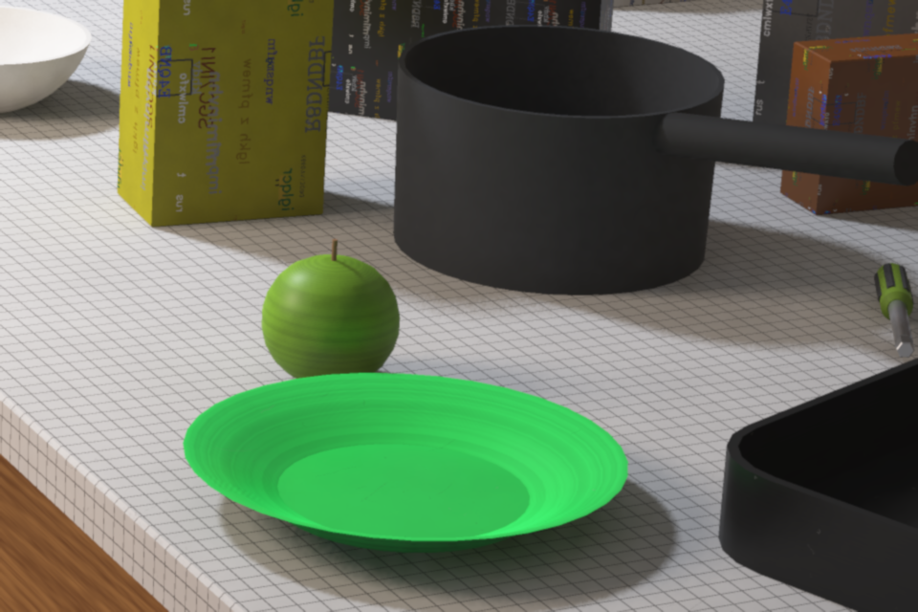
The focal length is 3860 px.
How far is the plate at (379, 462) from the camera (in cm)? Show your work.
Physical size ≈ 19.2 cm
Edge pixels: (188, 462), (627, 462)
Apparent size = 627 − 188 = 439 px
Depth = focal length × physical size / apparent size = 3860 × 19.2 / 439 = 168.8 cm
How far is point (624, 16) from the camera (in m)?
2.47
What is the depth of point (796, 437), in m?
1.71
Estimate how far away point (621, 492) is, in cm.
171.6
